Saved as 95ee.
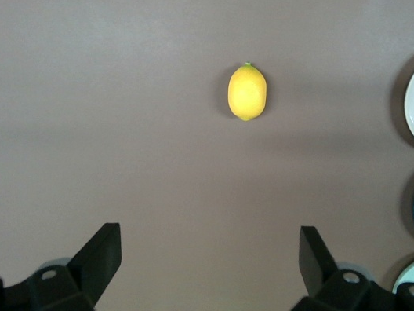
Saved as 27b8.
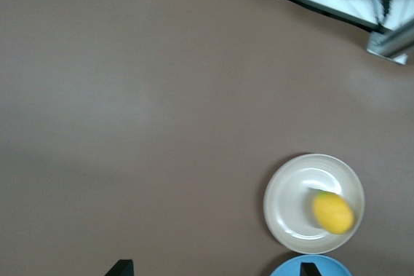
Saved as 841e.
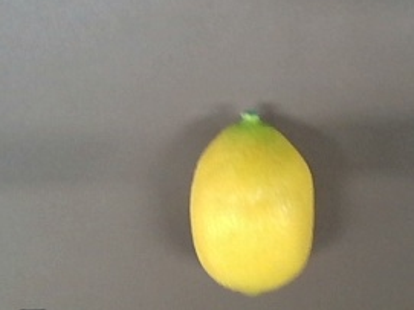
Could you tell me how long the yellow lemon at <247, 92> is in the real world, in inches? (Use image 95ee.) around 3.7 in
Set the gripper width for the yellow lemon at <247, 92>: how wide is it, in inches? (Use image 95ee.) Something like 2.4 in.
